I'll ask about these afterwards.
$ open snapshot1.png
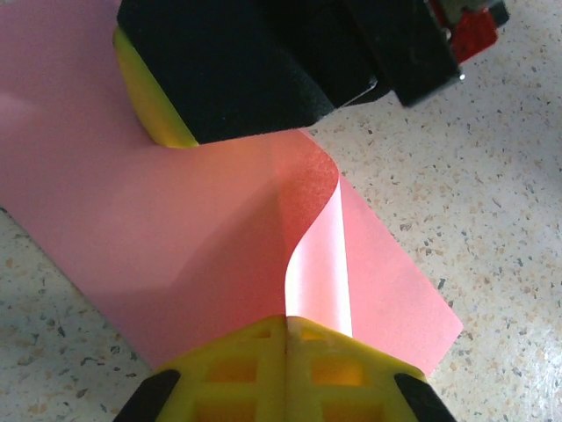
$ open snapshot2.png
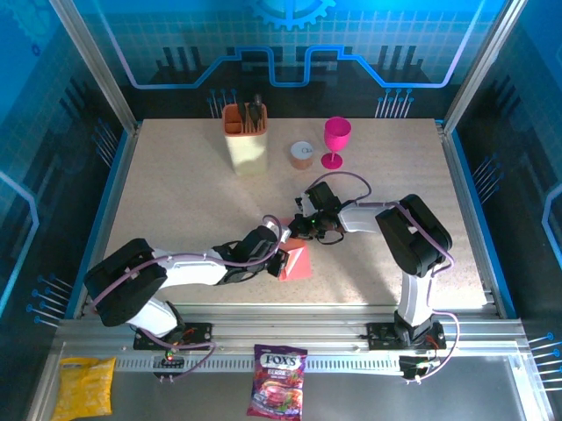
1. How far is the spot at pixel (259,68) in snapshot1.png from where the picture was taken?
about 76 mm
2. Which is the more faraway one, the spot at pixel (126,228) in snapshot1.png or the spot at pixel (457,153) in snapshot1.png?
the spot at pixel (457,153) in snapshot1.png
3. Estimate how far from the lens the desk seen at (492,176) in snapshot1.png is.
about 169 mm
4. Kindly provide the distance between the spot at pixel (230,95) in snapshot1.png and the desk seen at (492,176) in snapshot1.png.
about 147 mm
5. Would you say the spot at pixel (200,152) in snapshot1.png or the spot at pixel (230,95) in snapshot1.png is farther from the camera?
the spot at pixel (200,152) in snapshot1.png
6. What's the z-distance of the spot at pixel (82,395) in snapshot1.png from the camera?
about 99 mm
